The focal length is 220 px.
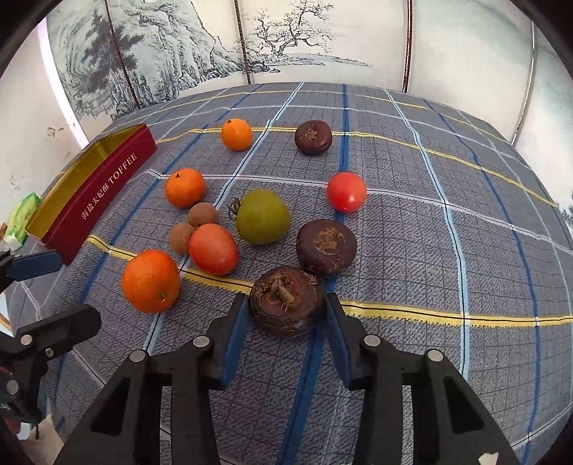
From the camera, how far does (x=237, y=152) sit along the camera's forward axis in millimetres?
242

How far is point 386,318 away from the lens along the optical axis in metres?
0.117

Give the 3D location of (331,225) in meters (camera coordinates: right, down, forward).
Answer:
(0.028, -0.011, 0.134)

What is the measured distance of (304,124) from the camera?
214 mm

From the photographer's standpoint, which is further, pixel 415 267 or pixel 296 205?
pixel 296 205

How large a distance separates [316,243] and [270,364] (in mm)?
75

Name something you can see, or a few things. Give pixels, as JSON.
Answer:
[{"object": "green packet", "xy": [23, 215]}, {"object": "dark brown water chestnut", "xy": [288, 301]}]

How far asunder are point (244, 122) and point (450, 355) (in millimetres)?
284

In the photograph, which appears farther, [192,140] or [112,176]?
[192,140]

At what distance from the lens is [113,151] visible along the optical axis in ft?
0.683

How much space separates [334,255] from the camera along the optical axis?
12.5cm

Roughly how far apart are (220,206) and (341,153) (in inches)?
5.50

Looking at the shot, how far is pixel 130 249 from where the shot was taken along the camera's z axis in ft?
0.553

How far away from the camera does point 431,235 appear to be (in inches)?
5.86

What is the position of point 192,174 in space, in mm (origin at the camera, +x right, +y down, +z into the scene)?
(-84, -62, 179)

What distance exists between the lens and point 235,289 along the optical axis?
0.457ft

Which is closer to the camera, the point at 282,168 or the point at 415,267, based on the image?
the point at 415,267

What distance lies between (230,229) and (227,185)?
5.8 cm
